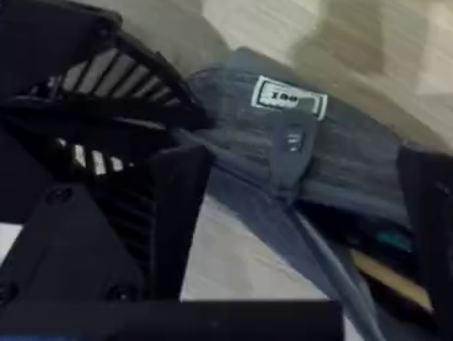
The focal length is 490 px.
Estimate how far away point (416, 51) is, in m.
0.278
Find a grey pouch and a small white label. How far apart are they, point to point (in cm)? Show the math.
Grey pouch: pixel (302, 149), depth: about 20.4 cm
Small white label: pixel (278, 95), depth: about 24.5 cm
Offset in the image plane: about 2.7 cm
Depth offset = 24.5 - 20.4 = 4.1 cm
Total distance = sqrt(offset in the image plane^2 + depth offset^2) = sqrt(2.7^2 + 4.1^2) = 4.9 cm
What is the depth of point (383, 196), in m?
0.207
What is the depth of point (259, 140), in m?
0.221
